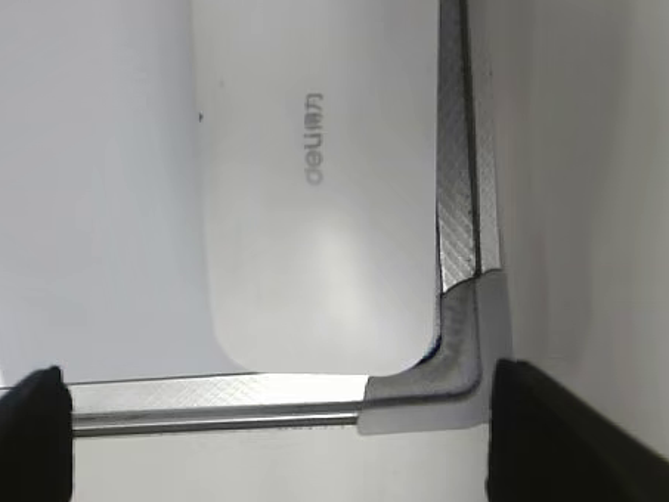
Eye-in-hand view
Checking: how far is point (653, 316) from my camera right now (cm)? Around 22.7 centimetres
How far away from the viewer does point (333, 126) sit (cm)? Around 19.0 centimetres
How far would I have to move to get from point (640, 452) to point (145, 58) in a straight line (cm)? Around 17.9 centimetres
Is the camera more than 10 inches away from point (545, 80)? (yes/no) No
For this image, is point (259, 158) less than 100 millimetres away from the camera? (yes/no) No
